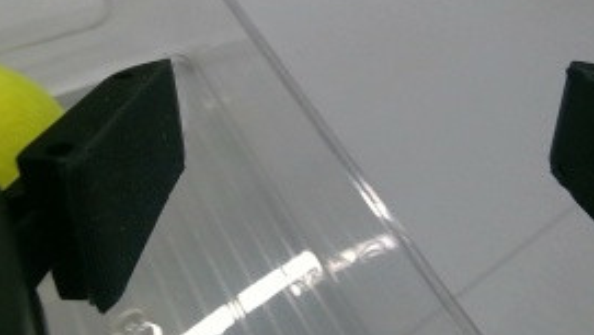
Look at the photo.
Find the distance between the spot at pixel [29, 158] and the camera. (in inches) No need to be exact.
Answer:
3in
Taking the spot at pixel [301, 290] as the reference, how far behind it is the spot at pixel [283, 40] in depth? (in inches) No need to be exact.
Answer:
3in
what depth is the spot at pixel [77, 97] at
(in inches) No need to be exact.
Answer:
9in
What's the camera depth reading for the spot at pixel [196, 7]? (in inches) No need to be exact.
Answer:
11in
Less than 1.6in between the lens and the spot at pixel [117, 134]?
Answer:
no
i need the depth for the spot at pixel [347, 211]
(in inches) No need to be exact.
Answer:
9in
Find the distance between the spot at pixel [347, 211] and the spot at pixel [196, 7]. (in inches) No need to be exact.
Answer:
6in
What distance is there between the spot at pixel [283, 40] and the spot at pixel [29, 158]? (in inches) No need to be exact.
Answer:
9in
